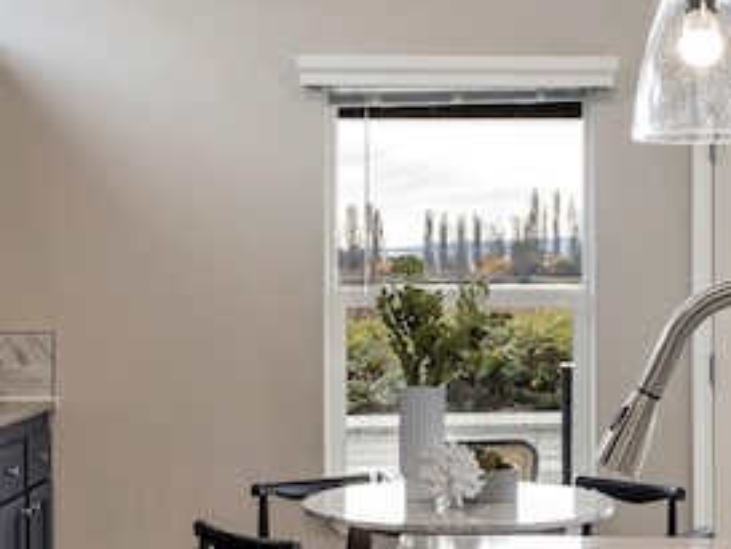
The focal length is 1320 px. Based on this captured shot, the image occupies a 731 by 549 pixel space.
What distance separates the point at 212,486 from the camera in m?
4.59

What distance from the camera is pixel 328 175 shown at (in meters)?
4.57

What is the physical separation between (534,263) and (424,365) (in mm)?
1183

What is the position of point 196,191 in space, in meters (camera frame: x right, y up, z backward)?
(-0.57, 0.28, -4.58)

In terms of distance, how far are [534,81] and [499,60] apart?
14cm

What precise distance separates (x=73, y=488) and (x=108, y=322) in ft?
1.90

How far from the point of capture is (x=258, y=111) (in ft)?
15.0

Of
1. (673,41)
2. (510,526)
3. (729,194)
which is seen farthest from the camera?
(729,194)

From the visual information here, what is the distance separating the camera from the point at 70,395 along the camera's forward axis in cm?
461

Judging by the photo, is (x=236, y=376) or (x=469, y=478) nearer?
(x=469, y=478)

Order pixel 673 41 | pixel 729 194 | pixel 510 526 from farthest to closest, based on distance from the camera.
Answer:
pixel 729 194 > pixel 510 526 > pixel 673 41

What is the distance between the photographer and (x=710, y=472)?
4.47 m

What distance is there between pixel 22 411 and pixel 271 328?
85 centimetres

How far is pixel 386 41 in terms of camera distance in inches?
178

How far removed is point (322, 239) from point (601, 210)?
960mm

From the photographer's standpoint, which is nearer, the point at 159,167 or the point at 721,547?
the point at 721,547

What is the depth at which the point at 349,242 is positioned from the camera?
4626 millimetres

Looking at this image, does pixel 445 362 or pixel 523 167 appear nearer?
pixel 445 362

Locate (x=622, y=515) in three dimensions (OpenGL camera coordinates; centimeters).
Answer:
(89, -83, -452)

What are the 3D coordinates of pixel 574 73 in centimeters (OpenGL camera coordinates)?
(71, 68, -444)

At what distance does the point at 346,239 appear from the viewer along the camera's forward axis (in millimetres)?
4626

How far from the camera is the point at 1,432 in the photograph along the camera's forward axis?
13.4 feet

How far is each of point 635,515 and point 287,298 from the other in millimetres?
1409
